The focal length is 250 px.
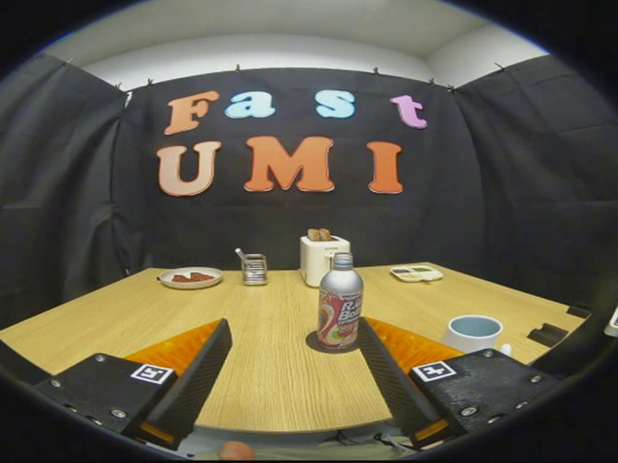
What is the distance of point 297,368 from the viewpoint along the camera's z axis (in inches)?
11.35

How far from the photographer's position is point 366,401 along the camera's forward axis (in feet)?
0.678

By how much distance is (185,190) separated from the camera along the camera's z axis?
2.777ft

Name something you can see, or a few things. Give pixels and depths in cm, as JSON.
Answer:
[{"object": "divided tray", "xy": [416, 273], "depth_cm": 74.1}]

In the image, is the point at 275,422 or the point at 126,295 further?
the point at 126,295

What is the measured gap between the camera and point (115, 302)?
478 mm

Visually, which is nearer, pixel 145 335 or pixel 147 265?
pixel 145 335

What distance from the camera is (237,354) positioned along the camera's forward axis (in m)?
0.319

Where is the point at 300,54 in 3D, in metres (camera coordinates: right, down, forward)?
(-0.014, -0.965, 0.913)

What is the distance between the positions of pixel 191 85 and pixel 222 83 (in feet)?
0.484

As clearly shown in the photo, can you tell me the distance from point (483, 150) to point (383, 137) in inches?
18.71

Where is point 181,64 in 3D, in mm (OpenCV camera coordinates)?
(-601, -973, 861)

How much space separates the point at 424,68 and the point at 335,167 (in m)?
0.921

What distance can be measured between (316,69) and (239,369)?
1.148 metres

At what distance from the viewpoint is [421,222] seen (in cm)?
89.0

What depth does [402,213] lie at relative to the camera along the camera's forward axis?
34.77 inches

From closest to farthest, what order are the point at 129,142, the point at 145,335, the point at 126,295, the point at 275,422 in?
the point at 275,422 → the point at 145,335 → the point at 126,295 → the point at 129,142

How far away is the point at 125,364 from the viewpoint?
0.209 ft
